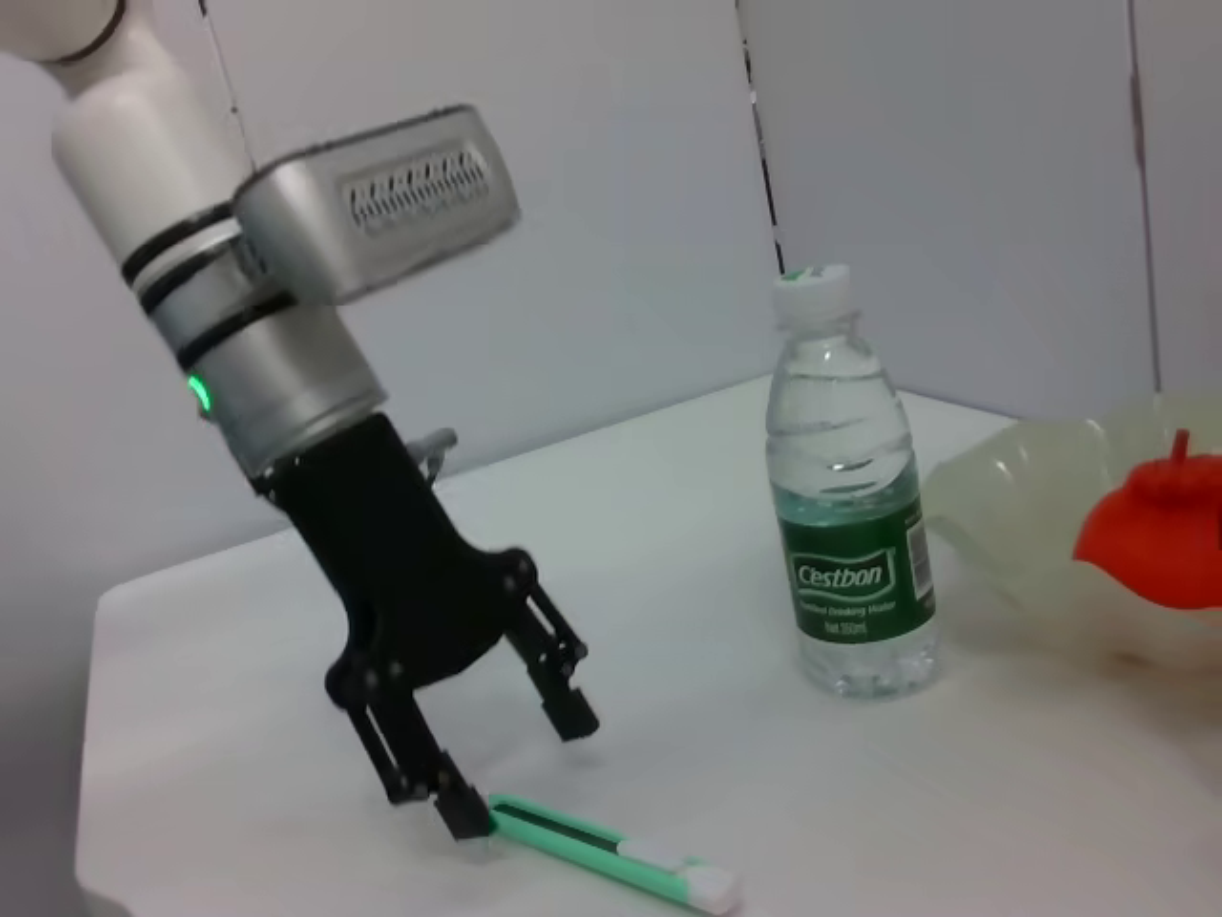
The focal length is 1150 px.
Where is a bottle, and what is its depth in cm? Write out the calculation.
Location: (842, 463)
Endpoints: (807, 269), (882, 696)
Size in pixels = √((882 − 807)² + (696 − 269)²) = 434 px
Real size ≈ 17.9 cm
Distance = focal length × real size ÷ size in pixels = 1150 × 17.9 ÷ 434 = 47.4 cm
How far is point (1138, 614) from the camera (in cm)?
42.7
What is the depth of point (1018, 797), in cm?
40.8
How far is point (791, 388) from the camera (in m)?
0.462
